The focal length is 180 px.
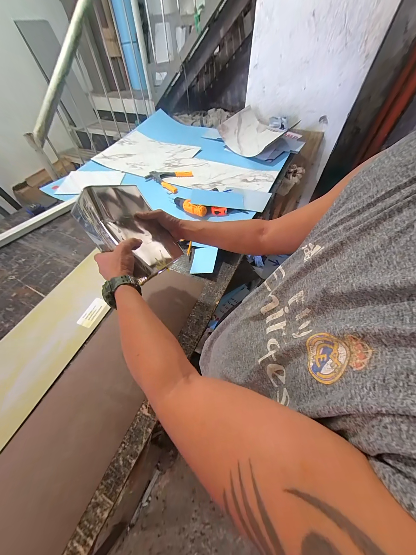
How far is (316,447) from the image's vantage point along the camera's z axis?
12.1cm

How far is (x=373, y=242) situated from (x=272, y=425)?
0.18m

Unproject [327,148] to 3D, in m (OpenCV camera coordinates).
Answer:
(0.914, -0.984, 1.412)

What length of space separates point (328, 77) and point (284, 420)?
5.888 ft

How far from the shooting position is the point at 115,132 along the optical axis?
1.92 meters

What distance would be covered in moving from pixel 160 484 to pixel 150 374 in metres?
1.29

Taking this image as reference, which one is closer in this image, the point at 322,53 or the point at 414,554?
the point at 414,554

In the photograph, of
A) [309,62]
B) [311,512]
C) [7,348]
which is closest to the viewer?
[311,512]

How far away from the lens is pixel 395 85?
5.288ft

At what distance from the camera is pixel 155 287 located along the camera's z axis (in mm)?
645

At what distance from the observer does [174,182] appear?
109.4cm

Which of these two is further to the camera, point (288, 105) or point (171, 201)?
point (288, 105)

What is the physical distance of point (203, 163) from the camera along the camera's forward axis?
48.48 inches

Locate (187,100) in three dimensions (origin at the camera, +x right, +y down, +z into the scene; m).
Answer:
(-0.196, -1.729, 1.789)

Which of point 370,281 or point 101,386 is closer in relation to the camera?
point 370,281

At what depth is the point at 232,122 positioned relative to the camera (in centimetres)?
126.6

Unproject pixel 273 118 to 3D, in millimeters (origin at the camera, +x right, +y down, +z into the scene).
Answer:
(463, -1119, 1293)

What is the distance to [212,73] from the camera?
5.693 feet

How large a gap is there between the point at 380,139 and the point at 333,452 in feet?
9.11

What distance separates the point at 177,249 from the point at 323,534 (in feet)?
1.59

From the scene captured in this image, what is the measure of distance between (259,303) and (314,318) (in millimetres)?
128

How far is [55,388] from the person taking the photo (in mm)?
491

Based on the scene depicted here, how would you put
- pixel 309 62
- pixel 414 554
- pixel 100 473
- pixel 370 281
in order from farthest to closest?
pixel 309 62
pixel 100 473
pixel 370 281
pixel 414 554
